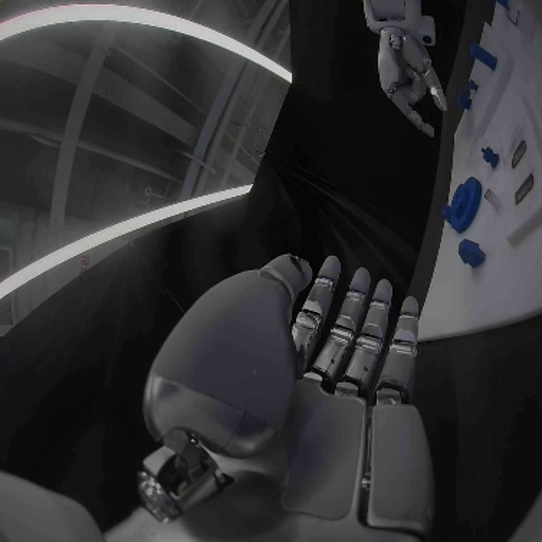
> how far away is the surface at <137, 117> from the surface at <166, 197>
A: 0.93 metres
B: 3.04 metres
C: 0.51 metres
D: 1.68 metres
A: 0.93 metres
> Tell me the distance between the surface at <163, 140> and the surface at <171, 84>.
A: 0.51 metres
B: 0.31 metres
A: 0.51 metres
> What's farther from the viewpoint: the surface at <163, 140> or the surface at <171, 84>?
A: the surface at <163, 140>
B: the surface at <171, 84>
A: the surface at <163, 140>
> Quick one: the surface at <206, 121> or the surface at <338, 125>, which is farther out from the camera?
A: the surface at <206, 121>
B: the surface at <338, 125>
A: the surface at <206, 121>
